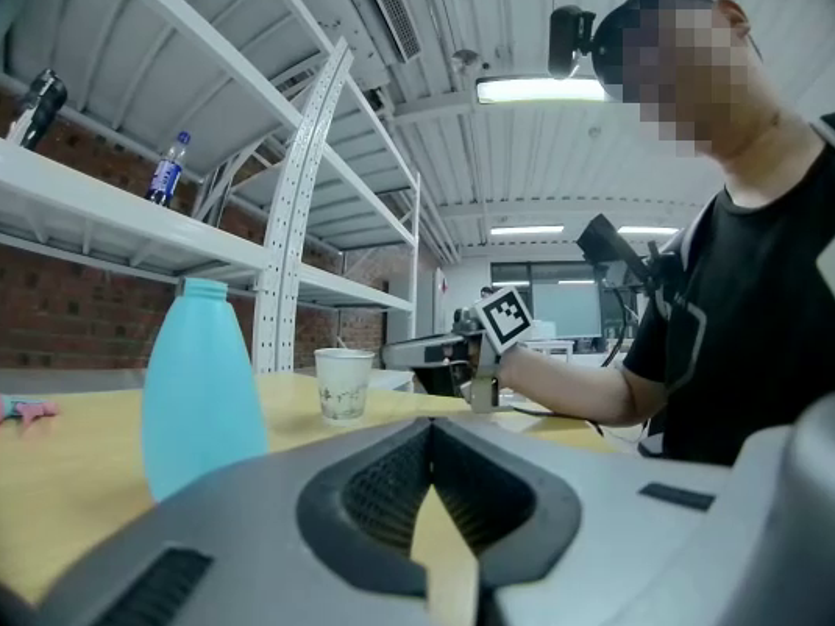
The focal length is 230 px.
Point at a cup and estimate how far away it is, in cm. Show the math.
Location: (344, 383)
Opposite edges: (317, 385), (369, 385)
Apparent span = 369 - 317 = 52 px
True span ≈ 6.1 cm
Depth = focal length * true span / apparent span = 230 * 6.1 / 52 = 27.0 cm
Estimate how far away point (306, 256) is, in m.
1.381
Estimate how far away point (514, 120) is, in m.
1.872
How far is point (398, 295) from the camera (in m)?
2.361
